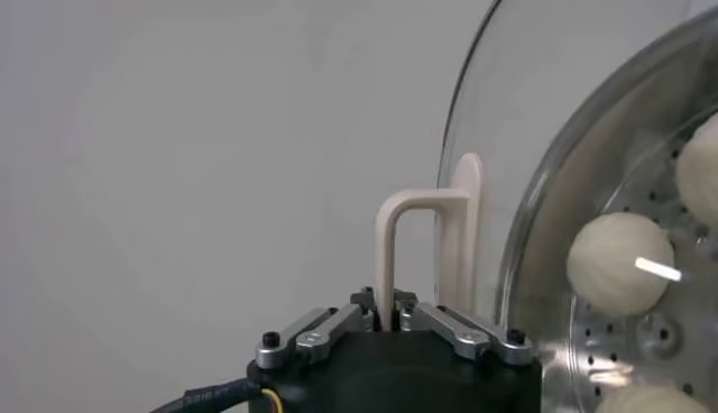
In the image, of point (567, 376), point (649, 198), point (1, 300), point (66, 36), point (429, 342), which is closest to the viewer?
point (429, 342)

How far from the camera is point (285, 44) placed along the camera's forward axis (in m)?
0.479

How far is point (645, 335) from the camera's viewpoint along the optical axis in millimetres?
260

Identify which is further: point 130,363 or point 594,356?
point 130,363

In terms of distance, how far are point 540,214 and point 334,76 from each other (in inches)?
12.28

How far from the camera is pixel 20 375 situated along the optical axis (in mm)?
557

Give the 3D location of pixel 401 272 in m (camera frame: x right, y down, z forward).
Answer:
(0.063, 0.090, 0.559)

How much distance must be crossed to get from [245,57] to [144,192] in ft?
0.774

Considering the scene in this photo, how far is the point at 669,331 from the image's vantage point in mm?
245

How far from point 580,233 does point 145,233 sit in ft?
1.785

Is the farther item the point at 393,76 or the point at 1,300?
the point at 1,300

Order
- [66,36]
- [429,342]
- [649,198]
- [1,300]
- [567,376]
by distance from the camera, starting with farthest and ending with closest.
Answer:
1. [1,300]
2. [66,36]
3. [567,376]
4. [649,198]
5. [429,342]

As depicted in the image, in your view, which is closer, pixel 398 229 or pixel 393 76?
pixel 393 76

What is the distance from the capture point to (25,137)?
1.638ft

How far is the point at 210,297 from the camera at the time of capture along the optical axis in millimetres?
560

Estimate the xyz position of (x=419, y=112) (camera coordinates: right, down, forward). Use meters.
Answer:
(0.082, -0.136, 0.506)

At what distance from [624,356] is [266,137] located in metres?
0.450

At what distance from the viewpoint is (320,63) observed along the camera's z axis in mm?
486

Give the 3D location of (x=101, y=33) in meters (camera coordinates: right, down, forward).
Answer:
(-0.333, -0.231, 0.473)

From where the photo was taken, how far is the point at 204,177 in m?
0.515

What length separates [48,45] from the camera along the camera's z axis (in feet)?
1.559

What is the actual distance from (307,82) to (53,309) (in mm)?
511

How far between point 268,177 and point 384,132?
172 millimetres
